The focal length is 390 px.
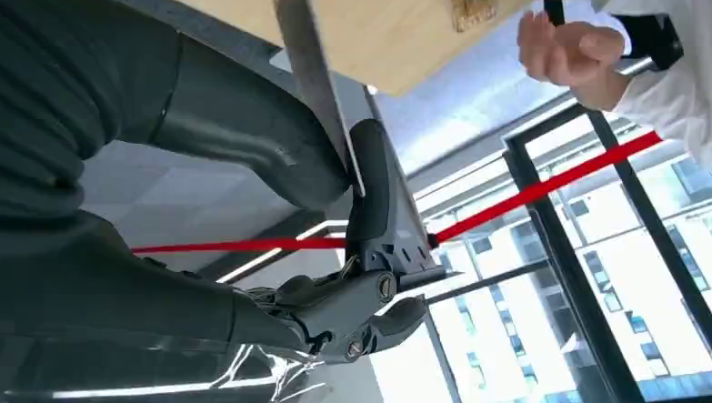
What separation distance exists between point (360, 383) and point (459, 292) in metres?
1.389

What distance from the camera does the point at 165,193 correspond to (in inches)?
93.39

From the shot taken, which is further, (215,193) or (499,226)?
(499,226)

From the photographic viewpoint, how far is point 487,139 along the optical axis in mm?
3467

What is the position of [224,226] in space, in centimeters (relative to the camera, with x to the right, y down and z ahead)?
(-109.5, 21.2, 326.3)

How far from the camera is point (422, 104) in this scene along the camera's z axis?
99.02 inches

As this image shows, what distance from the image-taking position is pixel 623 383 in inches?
102.75

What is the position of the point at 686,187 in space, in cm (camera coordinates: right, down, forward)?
(248.2, -10.3, 292.3)

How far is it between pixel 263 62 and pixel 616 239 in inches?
114.75

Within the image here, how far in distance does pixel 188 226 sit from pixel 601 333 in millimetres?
3104

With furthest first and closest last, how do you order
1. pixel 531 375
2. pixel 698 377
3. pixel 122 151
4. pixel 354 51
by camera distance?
pixel 531 375 → pixel 698 377 → pixel 122 151 → pixel 354 51

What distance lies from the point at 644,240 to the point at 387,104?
222.2 centimetres

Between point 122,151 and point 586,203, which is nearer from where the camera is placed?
point 122,151

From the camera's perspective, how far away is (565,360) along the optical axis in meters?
3.133

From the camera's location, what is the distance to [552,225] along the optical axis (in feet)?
10.162

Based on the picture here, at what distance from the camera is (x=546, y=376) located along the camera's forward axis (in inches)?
125.89

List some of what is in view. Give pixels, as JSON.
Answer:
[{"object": "thin card", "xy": [316, 89]}]

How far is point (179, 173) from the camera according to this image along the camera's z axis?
2198 millimetres
